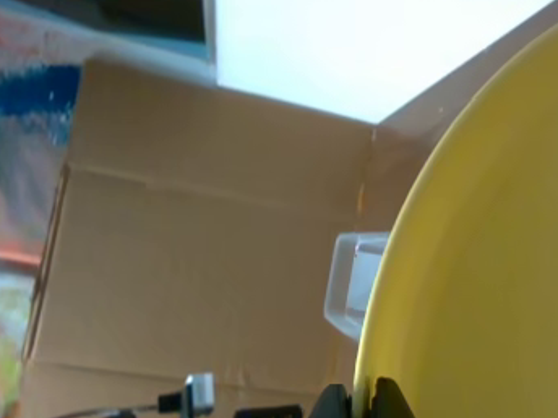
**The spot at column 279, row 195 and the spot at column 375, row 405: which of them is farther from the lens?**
spot at column 279, row 195

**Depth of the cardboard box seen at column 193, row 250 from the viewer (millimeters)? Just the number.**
1117

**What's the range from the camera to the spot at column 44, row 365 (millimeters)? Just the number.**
1079

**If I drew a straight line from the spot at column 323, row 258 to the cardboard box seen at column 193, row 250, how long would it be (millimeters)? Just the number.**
275

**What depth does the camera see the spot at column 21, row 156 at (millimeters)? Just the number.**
1103

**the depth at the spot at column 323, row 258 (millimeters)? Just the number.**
1155

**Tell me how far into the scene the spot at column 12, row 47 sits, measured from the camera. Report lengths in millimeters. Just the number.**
1105

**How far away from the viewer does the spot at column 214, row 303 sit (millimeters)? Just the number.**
1118

